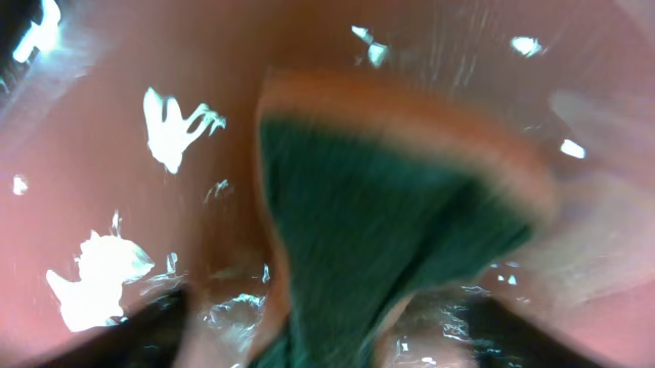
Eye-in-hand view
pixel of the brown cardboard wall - No brown cardboard wall in this image
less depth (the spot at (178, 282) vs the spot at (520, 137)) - The spot at (520, 137)
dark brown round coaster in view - 0
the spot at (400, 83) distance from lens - 6.6 centimeters
